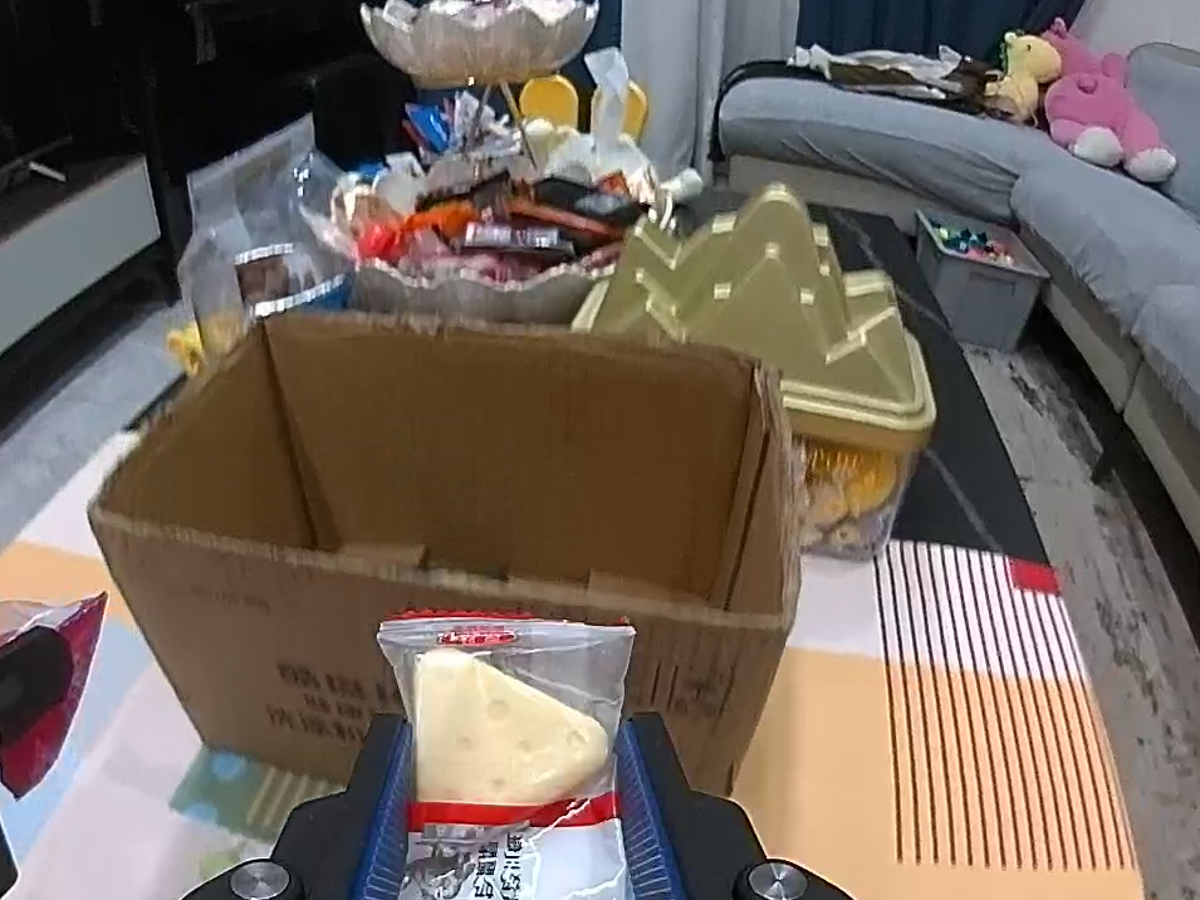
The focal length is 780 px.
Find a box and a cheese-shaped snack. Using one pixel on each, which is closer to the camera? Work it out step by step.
Box: pixel (353, 474), depth ≈ 38.7 cm
Cheese-shaped snack: pixel (493, 740), depth ≈ 11.4 cm
Depths: 11.4 < 38.7
Closer to the camera: cheese-shaped snack
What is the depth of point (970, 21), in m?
1.79
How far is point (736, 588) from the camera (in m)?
0.32
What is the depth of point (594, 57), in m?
0.74
